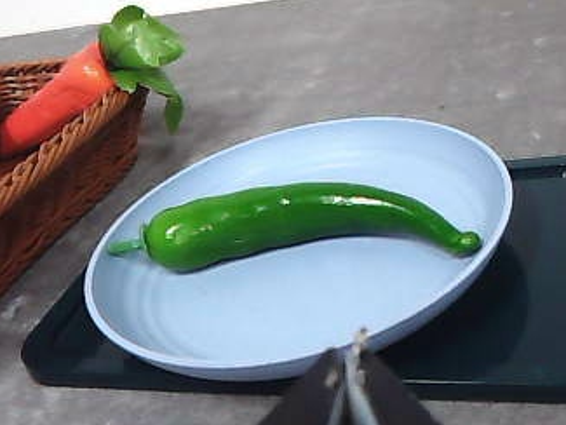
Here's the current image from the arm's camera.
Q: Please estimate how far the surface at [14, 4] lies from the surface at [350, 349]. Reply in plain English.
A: From the surface at [14, 4] to the surface at [350, 349] it is 33.1 in.
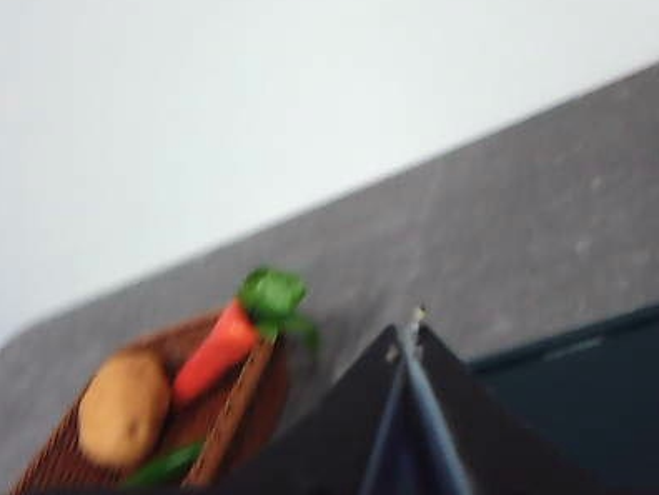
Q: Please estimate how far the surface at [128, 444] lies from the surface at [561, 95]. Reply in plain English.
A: From the surface at [128, 444] to the surface at [561, 95] it is 20.0 in.
